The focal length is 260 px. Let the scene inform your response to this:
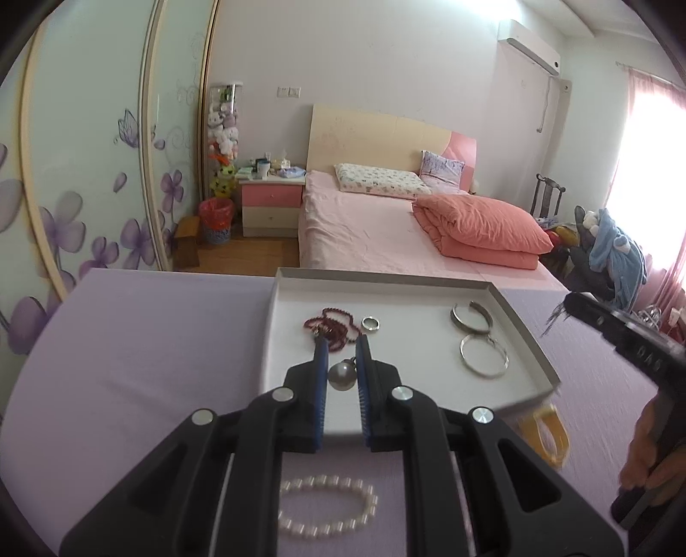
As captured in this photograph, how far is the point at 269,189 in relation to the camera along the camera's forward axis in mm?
1713

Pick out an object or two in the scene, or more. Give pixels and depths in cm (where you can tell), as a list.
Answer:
- nightstand (270,202): 176.7 cm
- pearl earring (342,375): 11.0 cm
- silver cuff (470,317): 34.1 cm
- grey tray (275,339)
- purple table (150,343): 22.9 cm
- thin silver bangle (483,356)

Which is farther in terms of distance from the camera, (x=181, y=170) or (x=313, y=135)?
(x=313, y=135)

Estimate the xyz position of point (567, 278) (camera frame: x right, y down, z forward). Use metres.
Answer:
(1.888, -0.013, 1.610)

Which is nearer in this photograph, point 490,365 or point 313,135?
point 490,365

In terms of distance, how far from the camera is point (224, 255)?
165.7 centimetres

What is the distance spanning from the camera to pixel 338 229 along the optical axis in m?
1.212

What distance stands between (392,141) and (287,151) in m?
0.840

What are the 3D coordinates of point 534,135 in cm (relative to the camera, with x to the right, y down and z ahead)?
(209.2, -156.9, 196.3)

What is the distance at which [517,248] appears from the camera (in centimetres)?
110.4

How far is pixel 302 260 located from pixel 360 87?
4.841 feet

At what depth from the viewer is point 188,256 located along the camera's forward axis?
147.5cm

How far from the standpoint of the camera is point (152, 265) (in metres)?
1.247

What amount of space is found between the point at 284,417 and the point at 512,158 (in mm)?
3028

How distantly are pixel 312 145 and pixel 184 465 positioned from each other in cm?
208.0

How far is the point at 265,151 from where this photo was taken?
1.841 m

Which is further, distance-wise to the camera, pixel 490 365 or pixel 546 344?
pixel 546 344

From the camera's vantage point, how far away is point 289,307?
312 millimetres
